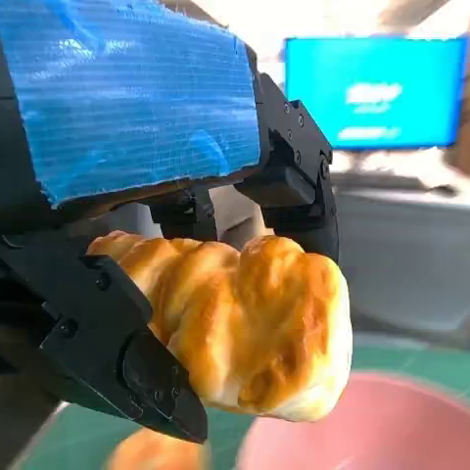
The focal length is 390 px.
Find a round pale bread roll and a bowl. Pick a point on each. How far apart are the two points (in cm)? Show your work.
Round pale bread roll: pixel (148, 449), depth ≈ 29.6 cm
Bowl: pixel (390, 423), depth ≈ 31.4 cm
Offset in the image plane ≈ 19.4 cm
Depth offset = 31.4 - 29.6 = 1.8 cm
Total distance = √(offset in the image plane² + depth offset²) = √(19.4² + 1.8²) = 19.5 cm
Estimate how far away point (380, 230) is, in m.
1.004
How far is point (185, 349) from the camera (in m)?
0.114
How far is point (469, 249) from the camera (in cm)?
95.6
